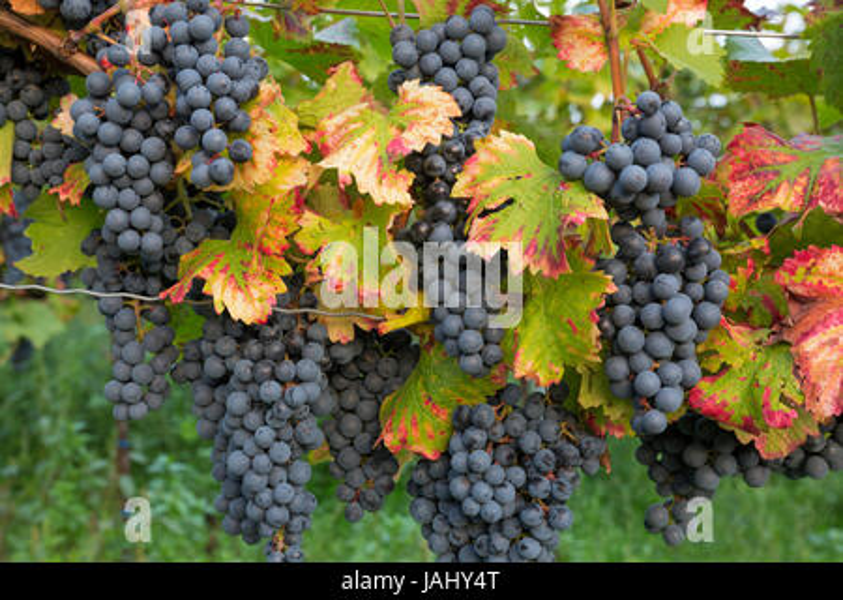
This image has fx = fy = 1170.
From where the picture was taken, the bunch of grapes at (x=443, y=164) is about 66 cm away.
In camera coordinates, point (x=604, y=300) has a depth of 64 cm.
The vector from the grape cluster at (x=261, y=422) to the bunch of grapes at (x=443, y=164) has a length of 19 cm.
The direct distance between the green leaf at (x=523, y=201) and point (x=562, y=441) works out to 16 cm.
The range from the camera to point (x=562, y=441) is 70 cm.
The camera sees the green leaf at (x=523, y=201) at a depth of 63 cm.
